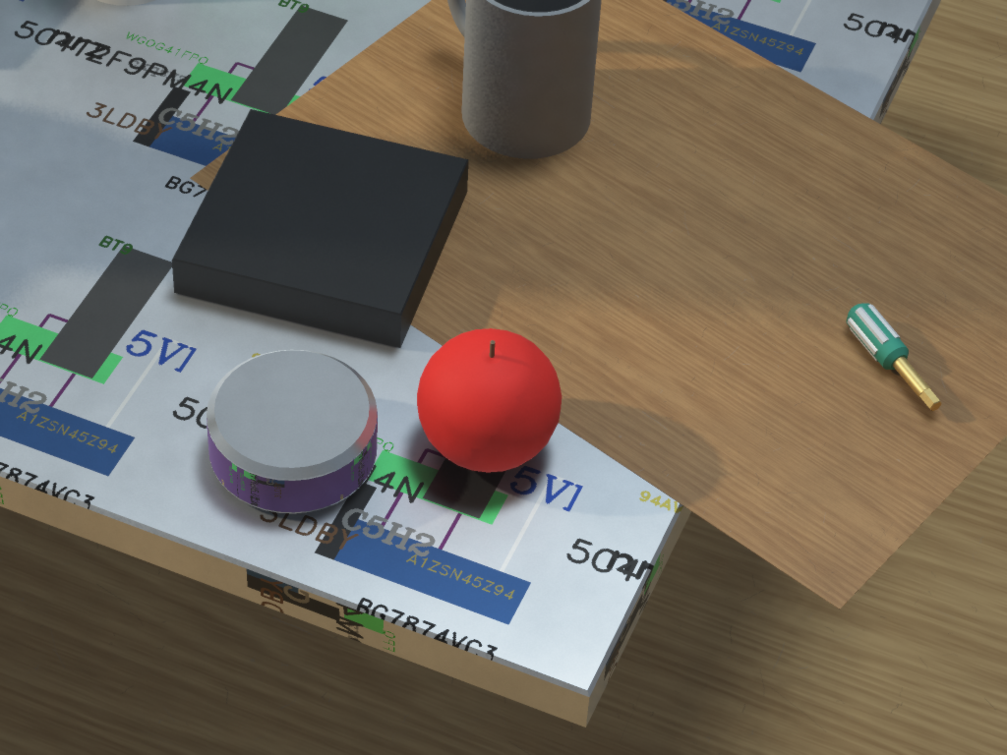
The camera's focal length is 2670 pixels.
What's the z-distance of the can located at [292, 431] from the camera? Round it.
1.3 m
Work out how far the surface at [326, 280] is from the camera's viewpoint. Round it.
1.4 m
Given the box located at [322, 227] and the surface at [624, 739], return the one closer to the camera.
the box located at [322, 227]
The box located at [322, 227] and the screwdriver located at [888, 348]: distance? Round it.
0.3 m
